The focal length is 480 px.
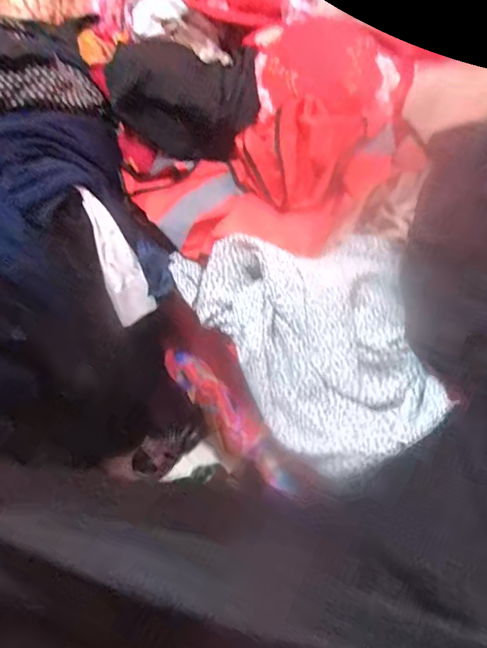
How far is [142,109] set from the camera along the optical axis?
0.732 m

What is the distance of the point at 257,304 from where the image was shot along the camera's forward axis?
61.1 centimetres

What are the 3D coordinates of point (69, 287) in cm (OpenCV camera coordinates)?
(-27.9, -5.9, 77.2)

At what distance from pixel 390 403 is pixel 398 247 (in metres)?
0.194

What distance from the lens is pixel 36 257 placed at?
2.304 feet

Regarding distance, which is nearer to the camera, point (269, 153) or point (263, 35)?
point (269, 153)

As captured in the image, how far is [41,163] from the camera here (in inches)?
27.02

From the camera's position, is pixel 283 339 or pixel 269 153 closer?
pixel 283 339

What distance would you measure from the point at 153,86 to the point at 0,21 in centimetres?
34.1

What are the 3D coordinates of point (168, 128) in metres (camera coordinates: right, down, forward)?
(-0.117, -0.307, 0.753)

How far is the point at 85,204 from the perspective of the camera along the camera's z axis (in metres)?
0.718

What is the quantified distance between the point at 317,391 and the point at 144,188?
42.2 centimetres

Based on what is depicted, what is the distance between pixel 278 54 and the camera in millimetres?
776

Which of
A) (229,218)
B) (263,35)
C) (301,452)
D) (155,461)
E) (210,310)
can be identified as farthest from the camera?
(155,461)

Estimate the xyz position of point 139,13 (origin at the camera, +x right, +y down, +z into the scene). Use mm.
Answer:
(-206, -615, 954)

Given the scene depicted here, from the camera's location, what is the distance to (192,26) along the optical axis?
950 millimetres

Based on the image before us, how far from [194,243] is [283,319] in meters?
0.202

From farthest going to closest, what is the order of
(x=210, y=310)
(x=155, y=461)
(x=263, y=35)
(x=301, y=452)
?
(x=155, y=461)
(x=263, y=35)
(x=210, y=310)
(x=301, y=452)

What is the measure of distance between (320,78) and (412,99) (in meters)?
0.142

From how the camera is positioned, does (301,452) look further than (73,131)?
No

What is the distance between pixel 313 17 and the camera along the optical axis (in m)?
0.772

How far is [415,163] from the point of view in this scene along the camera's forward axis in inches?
27.45

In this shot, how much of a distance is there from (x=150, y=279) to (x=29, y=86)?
32.0 centimetres
